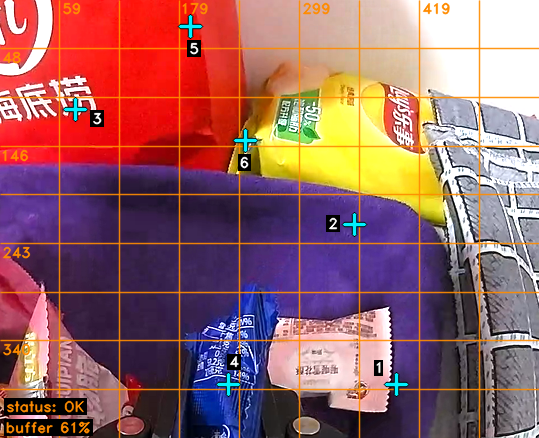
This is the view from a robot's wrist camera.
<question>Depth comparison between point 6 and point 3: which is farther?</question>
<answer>Point 6</answer>
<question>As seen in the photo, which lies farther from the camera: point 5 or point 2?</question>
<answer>Point 2</answer>
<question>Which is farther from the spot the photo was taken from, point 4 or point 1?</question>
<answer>Point 1</answer>
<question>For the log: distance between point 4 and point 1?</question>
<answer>3.6 inches</answer>
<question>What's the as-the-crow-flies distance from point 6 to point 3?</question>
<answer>4.1 inches</answer>
